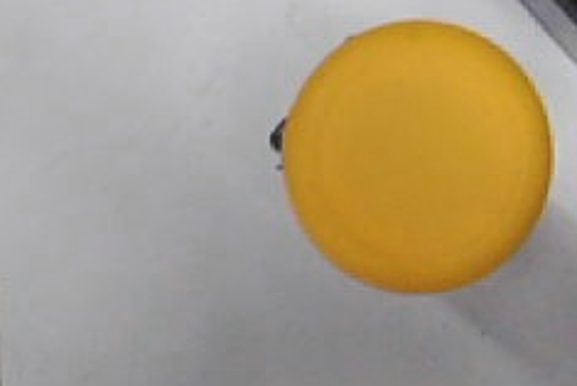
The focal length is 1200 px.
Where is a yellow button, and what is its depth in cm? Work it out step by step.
Pixel: (418, 141)
Edges: (324, 253), (515, 62)
Span in the image = √((515 - 324)² + (253 - 62)²) = 270 px
Physical span ≈ 3.8 cm
Distance from the camera = focal length · physical span / span in the image = 1200 · 3.8 / 270 = 16.9 cm
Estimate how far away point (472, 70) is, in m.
0.170
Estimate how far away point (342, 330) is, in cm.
23.9
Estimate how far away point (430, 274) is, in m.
0.167
